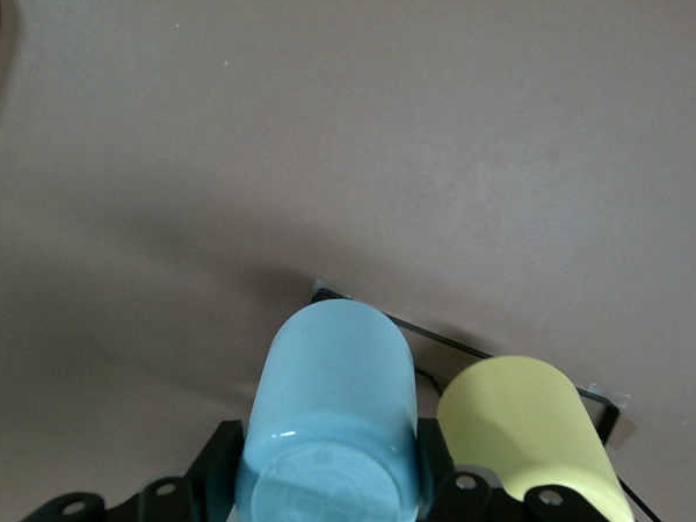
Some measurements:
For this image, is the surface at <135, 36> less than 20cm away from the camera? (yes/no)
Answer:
No
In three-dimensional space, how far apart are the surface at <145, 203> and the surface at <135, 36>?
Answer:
109mm
